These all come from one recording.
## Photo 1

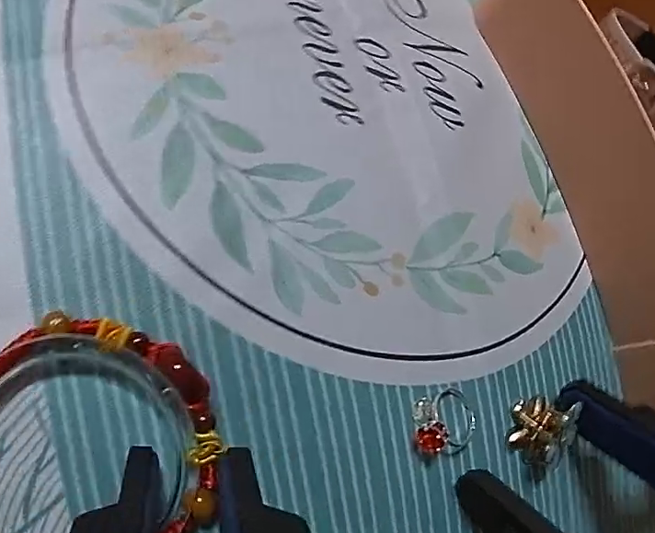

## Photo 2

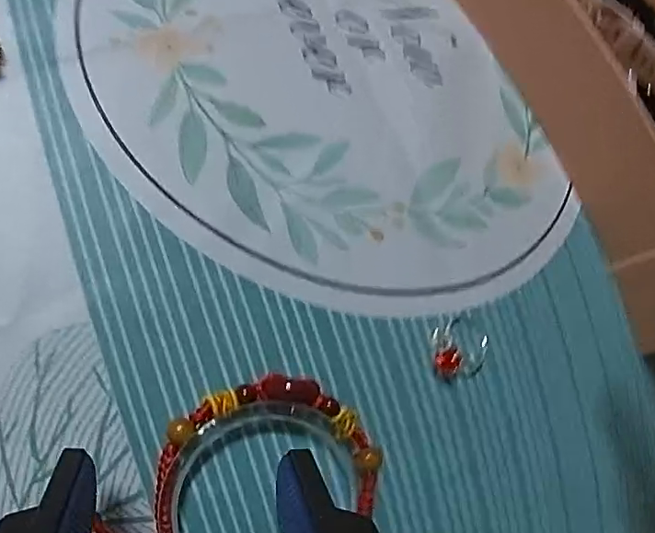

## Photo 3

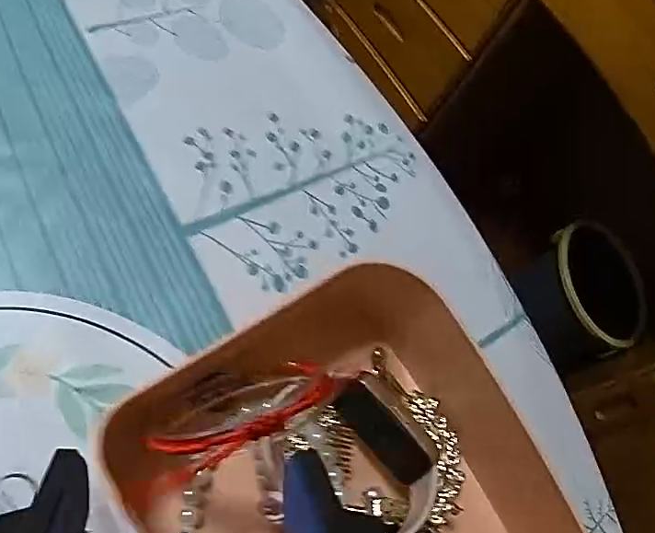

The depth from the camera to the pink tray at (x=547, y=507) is 20 cm.
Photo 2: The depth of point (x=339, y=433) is 15 cm.
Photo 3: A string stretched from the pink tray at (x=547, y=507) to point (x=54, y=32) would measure 31 cm.
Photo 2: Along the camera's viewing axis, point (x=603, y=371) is 19 cm out.
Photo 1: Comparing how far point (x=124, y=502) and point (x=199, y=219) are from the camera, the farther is point (x=199, y=219).
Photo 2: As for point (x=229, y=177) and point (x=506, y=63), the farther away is point (x=506, y=63).
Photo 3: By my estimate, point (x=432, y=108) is 93 cm from the camera.
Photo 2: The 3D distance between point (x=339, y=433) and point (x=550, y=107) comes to 14 cm.
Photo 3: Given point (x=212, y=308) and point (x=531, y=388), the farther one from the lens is point (x=531, y=388).
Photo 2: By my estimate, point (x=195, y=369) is 15 cm from the camera.
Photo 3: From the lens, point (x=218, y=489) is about 19 cm away.
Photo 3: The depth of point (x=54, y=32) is 25 cm.
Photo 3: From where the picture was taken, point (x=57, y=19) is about 26 cm away.
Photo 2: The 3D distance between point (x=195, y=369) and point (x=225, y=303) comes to 2 cm.
